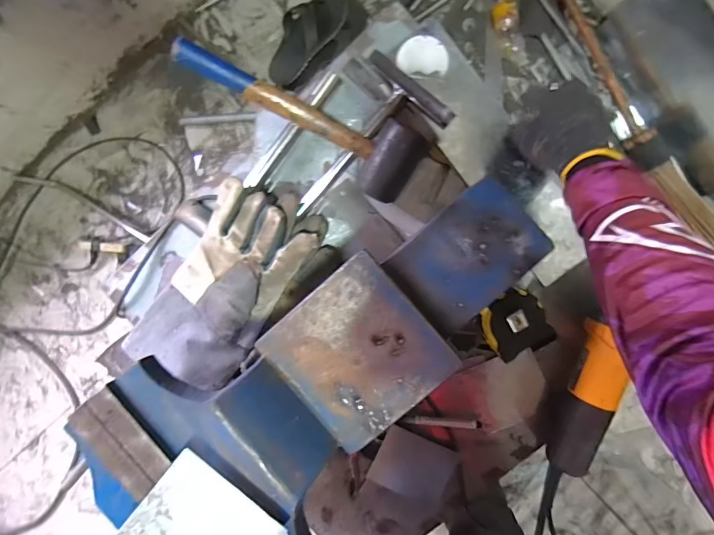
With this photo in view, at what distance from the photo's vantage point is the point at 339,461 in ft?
1.976

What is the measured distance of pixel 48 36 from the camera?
0.886m

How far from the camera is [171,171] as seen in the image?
1131 mm

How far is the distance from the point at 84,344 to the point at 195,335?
0.891 meters

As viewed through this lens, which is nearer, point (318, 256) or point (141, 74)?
point (318, 256)

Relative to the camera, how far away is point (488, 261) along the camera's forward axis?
396 millimetres

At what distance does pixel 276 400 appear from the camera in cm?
38.3

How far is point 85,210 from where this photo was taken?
1.144 metres

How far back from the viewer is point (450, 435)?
57.1cm

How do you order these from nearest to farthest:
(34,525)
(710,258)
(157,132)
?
1. (710,258)
2. (157,132)
3. (34,525)

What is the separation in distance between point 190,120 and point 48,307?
709 mm

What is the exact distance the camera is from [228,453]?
352 millimetres

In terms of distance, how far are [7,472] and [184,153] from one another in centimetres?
114.8

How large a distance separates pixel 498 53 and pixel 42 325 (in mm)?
1504

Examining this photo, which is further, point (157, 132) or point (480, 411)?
point (157, 132)

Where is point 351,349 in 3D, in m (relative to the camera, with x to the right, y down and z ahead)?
(-0.005, 0.083, 0.397)

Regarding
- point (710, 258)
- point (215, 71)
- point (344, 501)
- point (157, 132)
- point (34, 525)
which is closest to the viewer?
point (710, 258)

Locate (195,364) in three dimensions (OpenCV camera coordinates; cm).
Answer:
(-23.4, 14.1, 57.3)

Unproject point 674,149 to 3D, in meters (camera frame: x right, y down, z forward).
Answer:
(0.807, -0.301, 1.008)

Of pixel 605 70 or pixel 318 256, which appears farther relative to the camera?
pixel 605 70

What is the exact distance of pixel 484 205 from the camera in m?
0.391

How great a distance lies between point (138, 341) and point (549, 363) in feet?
1.973

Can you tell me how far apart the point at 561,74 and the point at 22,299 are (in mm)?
1647
